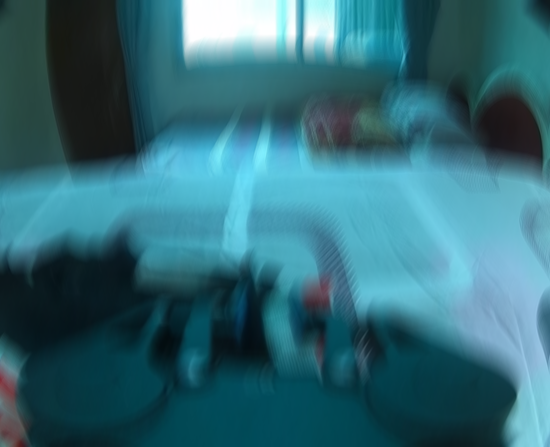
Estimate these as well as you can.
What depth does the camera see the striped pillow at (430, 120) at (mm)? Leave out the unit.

989

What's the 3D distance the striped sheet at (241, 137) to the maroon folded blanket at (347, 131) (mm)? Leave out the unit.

572

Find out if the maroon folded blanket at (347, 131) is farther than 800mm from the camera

Yes

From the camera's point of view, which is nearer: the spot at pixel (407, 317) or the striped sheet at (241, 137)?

spot at pixel (407, 317)

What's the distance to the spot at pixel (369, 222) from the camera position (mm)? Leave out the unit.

264

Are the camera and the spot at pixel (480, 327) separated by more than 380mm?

No

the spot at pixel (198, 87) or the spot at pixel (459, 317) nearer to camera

spot at pixel (459, 317)

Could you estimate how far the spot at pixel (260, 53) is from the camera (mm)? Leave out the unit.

1390

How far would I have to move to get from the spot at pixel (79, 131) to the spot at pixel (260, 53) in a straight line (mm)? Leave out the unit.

1619

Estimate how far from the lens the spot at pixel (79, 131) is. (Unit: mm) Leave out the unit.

1614

